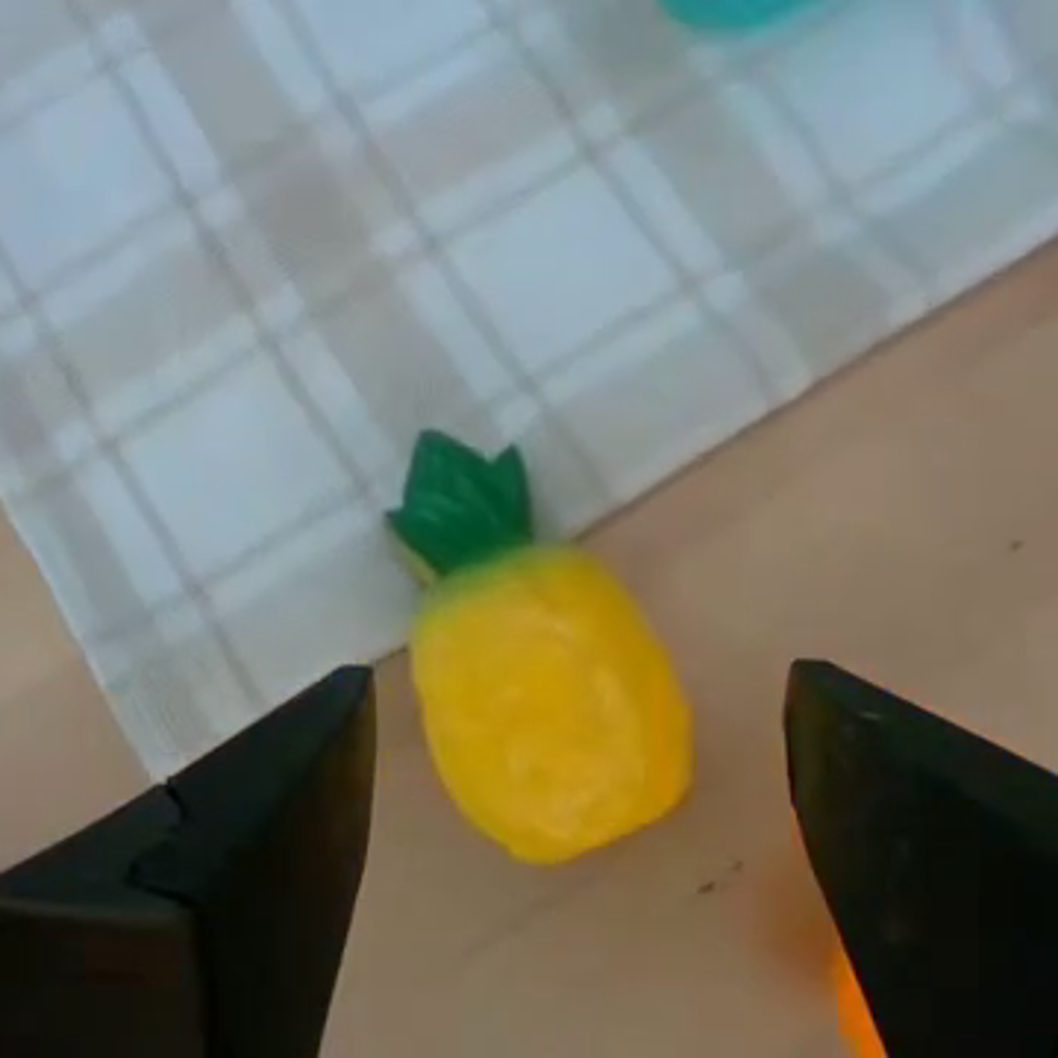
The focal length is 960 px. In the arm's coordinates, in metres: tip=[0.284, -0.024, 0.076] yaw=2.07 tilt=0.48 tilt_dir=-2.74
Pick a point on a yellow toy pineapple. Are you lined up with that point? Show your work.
Yellow toy pineapple: pixel (556, 715)
Going straight down, the gripper lands at: (518, 691)
Error right in the image ≈ 0.006 m
Error up in the image ≈ -0.003 m
Image right, in the arm's axes = (cos(yaw), sin(yaw)) = (cos(2.07), sin(2.07)) = (-0.479, 0.878)
Image up, in the arm's axes = (-sin(yaw), cos(yaw)) = (-0.878, -0.479)
Move = error right * image right + error up * image up = 0.006 * (-0.479, 0.878) + (-0.003) * (-0.878, -0.479) = (0.000, 0.007) m
Target = tip + move = (0.284, -0.024) + (0.000, 0.007) = (0.284, -0.017) m
Length of the move = sqrt(0.000^2 + 0.007^2) = 0.007 m
Lined up (within 0.02 m)? 0.007 < 0.02, so yes
